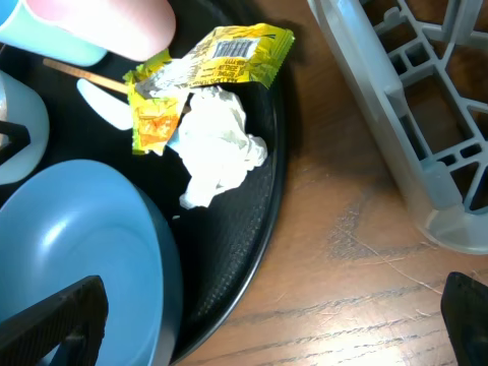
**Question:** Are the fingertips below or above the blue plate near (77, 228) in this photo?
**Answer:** In the photo, the fingertips are below the blue plate near (77, 228).

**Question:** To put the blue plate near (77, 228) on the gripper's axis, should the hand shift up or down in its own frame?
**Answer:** Move the gripper down.

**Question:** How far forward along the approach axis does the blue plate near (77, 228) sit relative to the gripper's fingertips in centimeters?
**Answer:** About 16.4 cm along the axis.

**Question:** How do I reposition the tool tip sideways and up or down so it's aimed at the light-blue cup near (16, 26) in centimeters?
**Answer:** 18.1 cm left and 7.5 cm up, roughly.

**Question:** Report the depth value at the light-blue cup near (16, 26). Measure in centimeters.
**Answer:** About 22.7 cm.

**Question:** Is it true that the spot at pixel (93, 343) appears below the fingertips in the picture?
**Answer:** Yes.

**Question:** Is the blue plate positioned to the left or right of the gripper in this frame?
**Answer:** Left for the blue plate.

